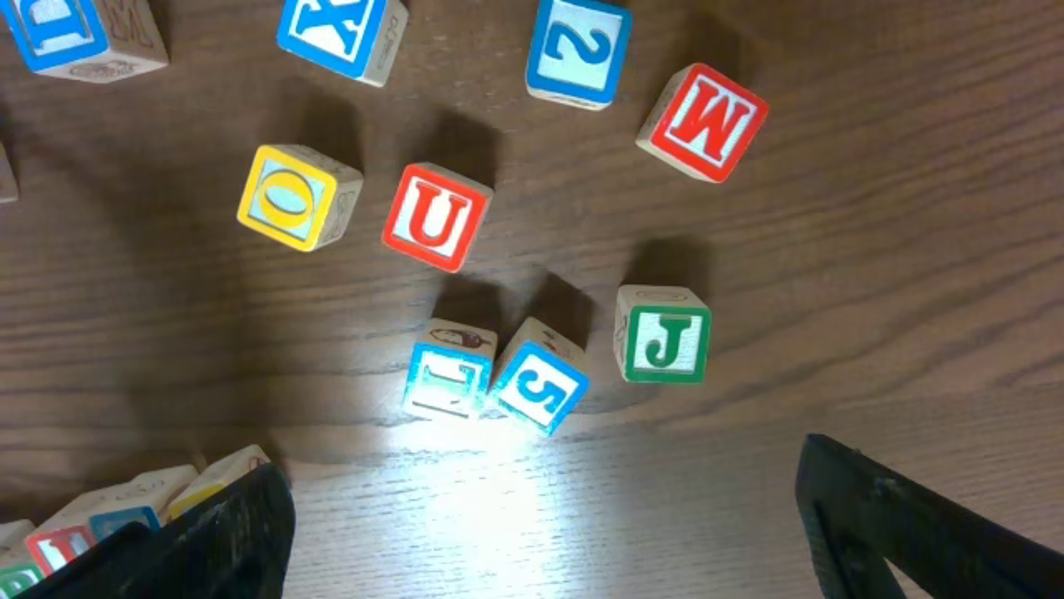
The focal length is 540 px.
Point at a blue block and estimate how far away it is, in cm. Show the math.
Location: (582, 34)
Endpoints: (533, 41), (622, 61)
Size in the image = sqrt((622 - 533)**2 + (61 - 41)**2) = 91 px
Actual size ~ 2.9 cm
Distance = focal length * actual size / size in the image = 540 * 2.9 / 91 = 17.2 cm
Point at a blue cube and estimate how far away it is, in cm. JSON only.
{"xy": [341, 34], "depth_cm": 17.3}
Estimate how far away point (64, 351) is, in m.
0.240
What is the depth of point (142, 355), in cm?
23.9
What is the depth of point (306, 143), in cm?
21.3
